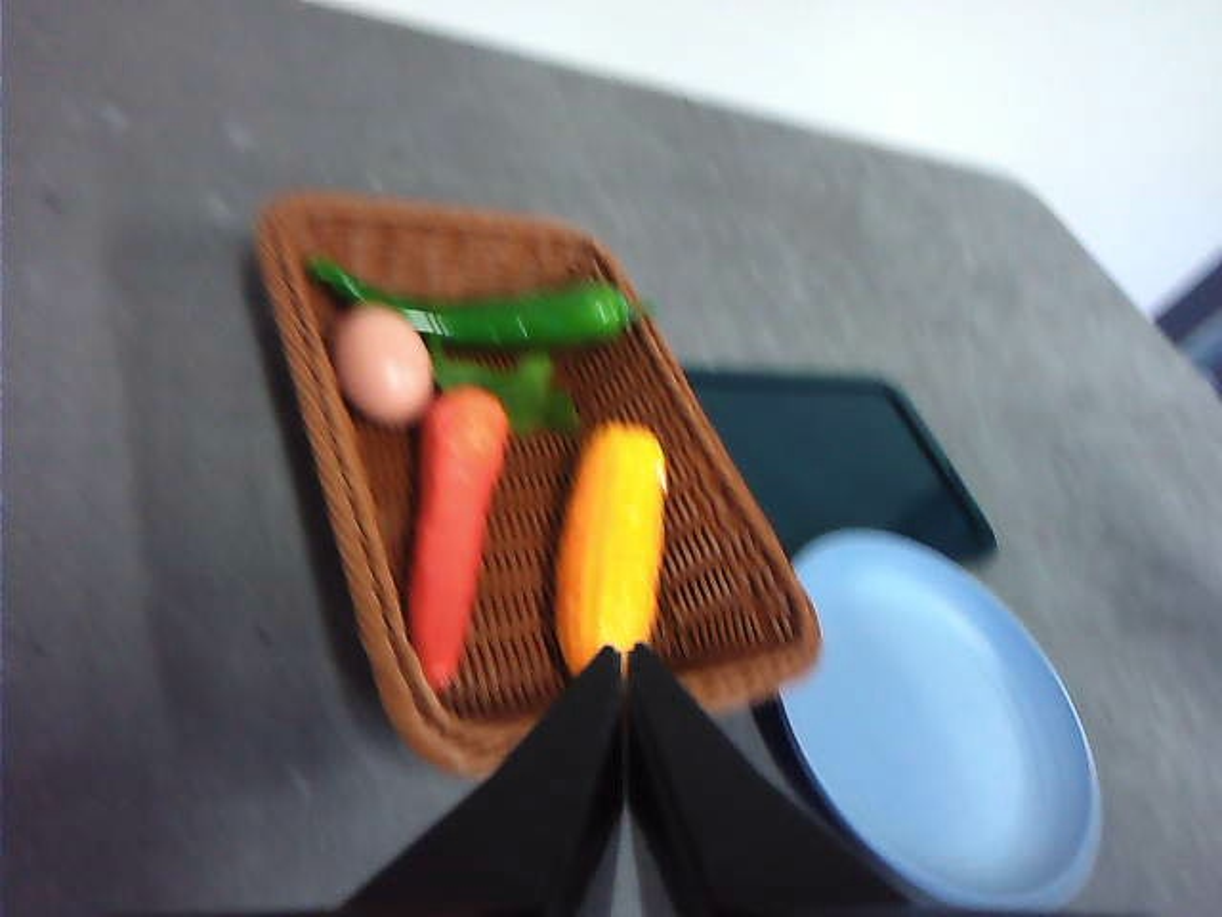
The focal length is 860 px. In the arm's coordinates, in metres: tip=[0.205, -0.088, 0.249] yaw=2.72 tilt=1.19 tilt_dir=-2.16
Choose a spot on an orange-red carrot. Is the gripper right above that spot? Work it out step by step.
Orange-red carrot: pixel (453, 520)
Where the gripper would land: below the image
Offset right in the image ≈ -0.003 m
Offset up in the image ≈ 0.176 m
Image right, in the arm's axes = (cos(yaw), sin(yaw)) = (cos(2.72), sin(2.72)) = (-0.912, 0.409)
Image up, in the arm's axes = (-sin(yaw), cos(yaw)) = (-0.409, -0.912)
Move = offset right × image right + offset up × image up = -0.003 × (-0.912, 0.409) + 0.176 × (-0.409, -0.912) = (-0.069, -0.162) m
Target = tip + move = (0.205, -0.088) + (-0.069, -0.162) = (0.136, -0.250) m
Length of the move = √((-0.069)² + (-0.162)²) = 0.176 m
Lined up (within 0.02 m)? 0.176 ≥ 0.02, so no
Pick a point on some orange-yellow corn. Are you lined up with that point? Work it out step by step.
Orange-yellow corn: pixel (611, 545)
Where the gripper would land: below the image
Offset right in the image ≈ 0.064 m
Offset up in the image ≈ 0.177 m
Image right, in the arm's axes = (cos(yaw), sin(yaw)) = (cos(2.72), sin(2.72)) = (-0.912, 0.409)
Image up, in the arm's axes = (-sin(yaw), cos(yaw)) = (-0.409, -0.912)
Move = offset right × image right + offset up × image up = 0.064 × (-0.912, 0.409) + 0.177 × (-0.409, -0.912) = (-0.131, -0.135) m
Target = tip + move = (0.205, -0.088) + (-0.131, -0.135) = (0.074, -0.223) m
Length of the move = √((-0.131)² + (-0.135)²) = 0.188 m
Lined up (within 0.02 m)? 0.188 ≥ 0.02, so no
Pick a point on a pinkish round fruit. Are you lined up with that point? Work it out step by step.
Pinkish round fruit: pixel (382, 363)
Where the gripper would land: below the image
Offset right in the image ≈ -0.050 m
Offset up in the image ≈ 0.244 m
Image right, in the arm's axes = (cos(yaw), sin(yaw)) = (cos(2.72), sin(2.72)) = (-0.912, 0.409)
Image up, in the arm's axes = (-sin(yaw), cos(yaw)) = (-0.409, -0.912)
Move = offset right × image right + offset up × image up = -0.050 × (-0.912, 0.409) + 0.244 × (-0.409, -0.912) = (-0.054, -0.243) m
Target = tip + move = (0.205, -0.088) + (-0.054, -0.243) = (0.151, -0.331) m
Length of the move = √((-0.054)² + (-0.243)²) = 0.249 m
Lined up (within 0.02 m)? 0.249 ≥ 0.02, so no
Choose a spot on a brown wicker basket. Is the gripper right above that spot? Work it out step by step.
Brown wicker basket: pixel (736, 572)
Where the gripper would land: below the image
Offset right in the image ≈ 0.131 m
Offset up in the image ≈ 0.188 m
Image right, in the arm's axes = (cos(yaw), sin(yaw)) = (cos(2.72), sin(2.72)) = (-0.912, 0.409)
Image up, in the arm's axes = (-sin(yaw), cos(yaw)) = (-0.409, -0.912)
Move = offset right × image right + offset up × image up = 0.131 × (-0.912, 0.409) + 0.188 × (-0.409, -0.912) = (-0.196, -0.118) m
Target = tip + move = (0.205, -0.088) + (-0.196, -0.118) = (0.009, -0.206) m
Length of the move = √((-0.196)² + (-0.118)²) = 0.229 m
Lined up (within 0.02 m)? 0.229 ≥ 0.02, so no
